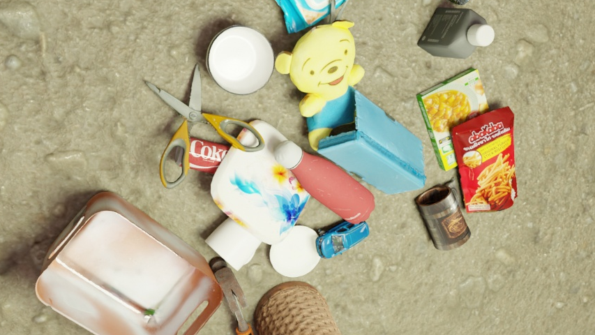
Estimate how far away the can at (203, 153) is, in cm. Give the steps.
Edge pixels: (172, 149), (221, 160)
Actual span across the line of sight: about 8.9 cm
Span in pixels = sqrt((221 - 172)^2 + (160 - 149)^2) = 50 px
Focal length: about 640 px
Depth = focal length * actual span / span in pixels = 640 * 8.9 / 50 = 113.9 cm
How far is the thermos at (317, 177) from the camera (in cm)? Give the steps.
Edge pixels: (276, 145), (371, 213)
Actual span across the line of sight: about 21.1 cm
Span in pixels = sqrt((371 - 276)^2 + (213 - 145)^2) = 117 px
Depth = focal length * actual span / span in pixels = 640 * 21.1 / 117 = 115.4 cm
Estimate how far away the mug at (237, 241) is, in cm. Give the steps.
Edge pixels: (215, 228), (251, 259)
Actual span across the line of sight: about 8.7 cm
Span in pixels = sqrt((251 - 215)^2 + (259 - 228)^2) = 48 px
Depth = focal length * actual span / span in pixels = 640 * 8.7 / 48 = 116.0 cm
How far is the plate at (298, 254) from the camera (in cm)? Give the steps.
Edge pixels: (295, 225), (295, 277)
Actual span across the line of sight: about 10.0 cm
Span in pixels = 277 - 225 = 52 px
Depth = focal length * actual span / span in pixels = 640 * 10.0 / 52 = 123.1 cm
